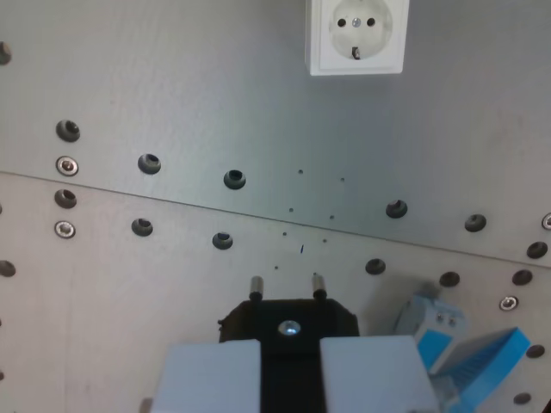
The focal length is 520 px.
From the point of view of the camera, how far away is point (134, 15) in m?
0.373

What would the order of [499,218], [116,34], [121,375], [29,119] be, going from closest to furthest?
[116,34]
[29,119]
[499,218]
[121,375]

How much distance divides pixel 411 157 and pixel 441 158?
2.4 cm

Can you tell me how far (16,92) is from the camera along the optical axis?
40.1cm

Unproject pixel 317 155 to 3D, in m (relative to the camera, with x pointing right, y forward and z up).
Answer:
(0.031, 0.421, 0.045)

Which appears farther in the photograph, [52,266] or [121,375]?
[121,375]

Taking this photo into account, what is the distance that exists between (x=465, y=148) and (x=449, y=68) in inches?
2.64

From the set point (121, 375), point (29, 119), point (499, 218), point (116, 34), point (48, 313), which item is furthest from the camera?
point (121, 375)

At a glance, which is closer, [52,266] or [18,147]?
[18,147]

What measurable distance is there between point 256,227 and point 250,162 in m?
0.062

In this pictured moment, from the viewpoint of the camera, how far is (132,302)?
19.39 inches

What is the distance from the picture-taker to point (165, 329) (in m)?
0.509

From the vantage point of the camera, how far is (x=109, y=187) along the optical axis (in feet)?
1.432

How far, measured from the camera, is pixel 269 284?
48.2cm

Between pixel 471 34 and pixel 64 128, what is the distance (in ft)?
1.034

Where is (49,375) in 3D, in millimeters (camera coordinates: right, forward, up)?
(-234, 537, -168)

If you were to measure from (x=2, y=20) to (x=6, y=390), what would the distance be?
0.376 m

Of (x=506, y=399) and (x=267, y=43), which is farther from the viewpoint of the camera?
(x=506, y=399)

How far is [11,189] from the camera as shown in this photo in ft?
1.439

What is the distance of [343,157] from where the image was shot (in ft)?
1.384

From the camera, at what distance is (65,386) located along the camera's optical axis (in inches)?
21.46

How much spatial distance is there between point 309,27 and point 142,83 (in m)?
0.136

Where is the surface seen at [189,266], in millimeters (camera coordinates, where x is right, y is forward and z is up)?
(-80, 473, -50)
